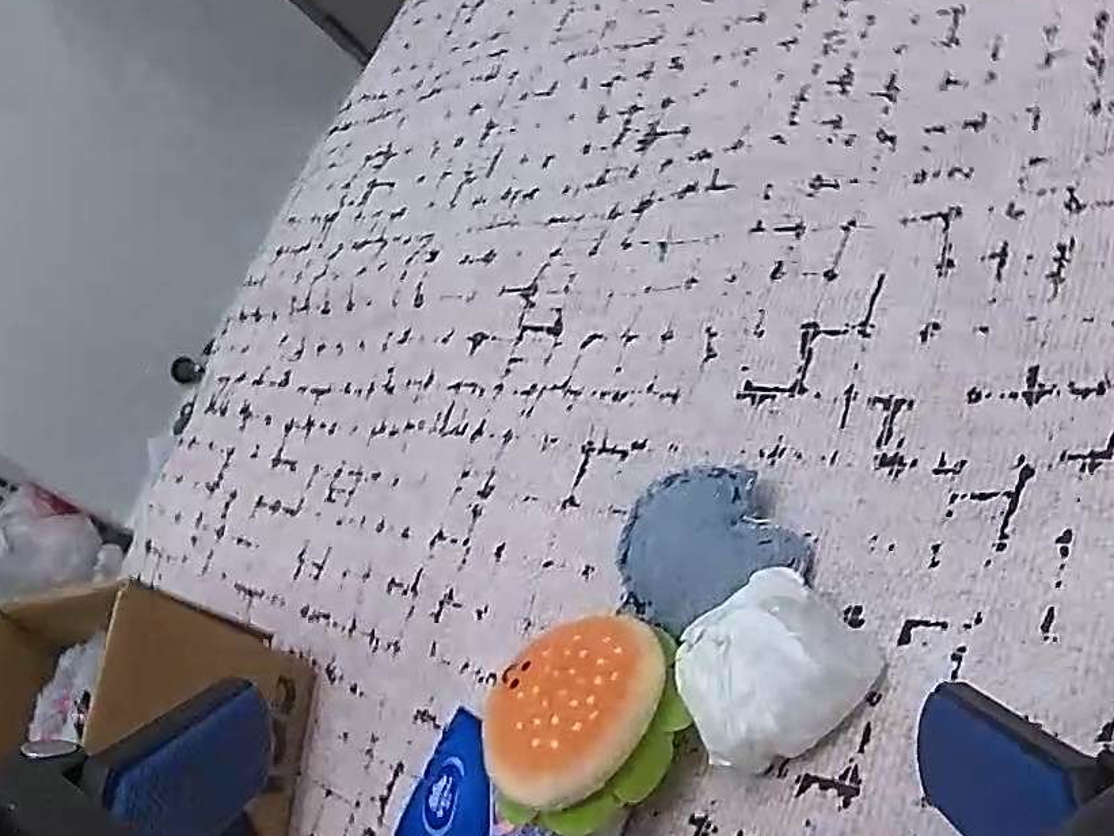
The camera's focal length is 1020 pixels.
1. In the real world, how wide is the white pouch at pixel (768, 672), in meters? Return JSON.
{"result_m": 0.042}
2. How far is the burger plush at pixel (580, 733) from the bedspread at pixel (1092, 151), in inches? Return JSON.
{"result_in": 8.5}
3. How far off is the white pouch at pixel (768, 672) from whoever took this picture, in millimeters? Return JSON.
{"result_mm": 223}
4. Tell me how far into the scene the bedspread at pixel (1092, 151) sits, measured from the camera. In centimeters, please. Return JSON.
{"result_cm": 26.1}
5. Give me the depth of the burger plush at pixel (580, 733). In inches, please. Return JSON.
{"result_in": 9.4}
